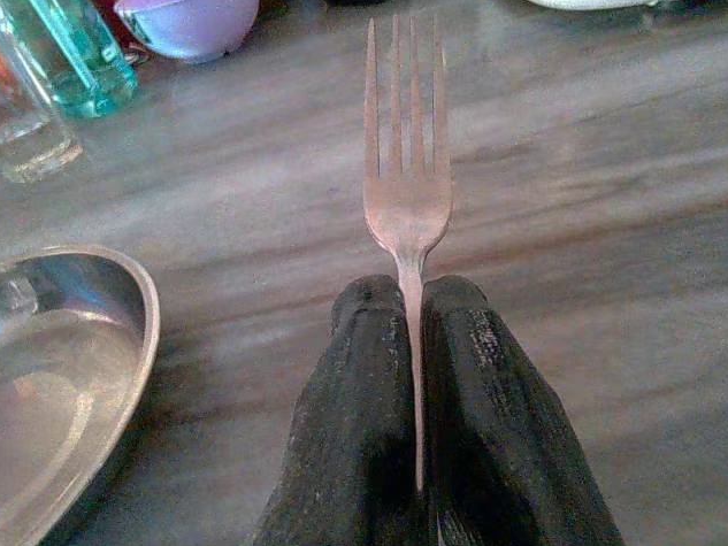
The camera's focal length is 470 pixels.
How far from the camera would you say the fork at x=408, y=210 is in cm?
11.6
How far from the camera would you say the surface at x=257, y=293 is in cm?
19.1
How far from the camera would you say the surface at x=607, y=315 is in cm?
15.2
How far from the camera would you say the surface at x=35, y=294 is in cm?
18.7
